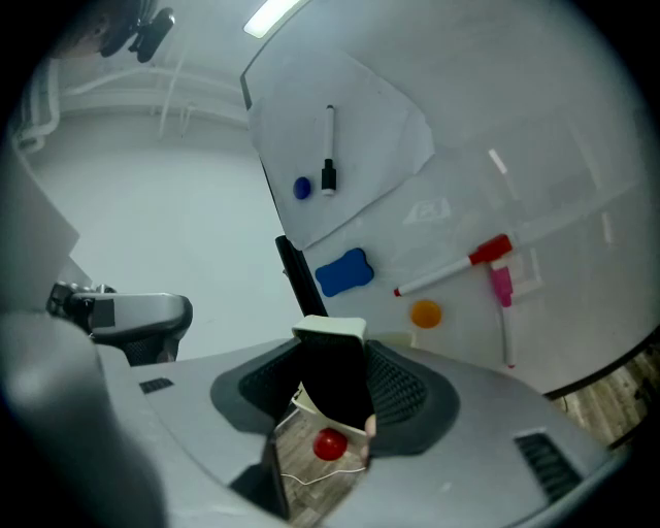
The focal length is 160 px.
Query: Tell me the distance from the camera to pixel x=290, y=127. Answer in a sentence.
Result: Its depth is about 7.2 inches.
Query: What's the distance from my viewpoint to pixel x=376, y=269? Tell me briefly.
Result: About 6.2 inches.
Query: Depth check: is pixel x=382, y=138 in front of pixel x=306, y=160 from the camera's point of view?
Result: yes
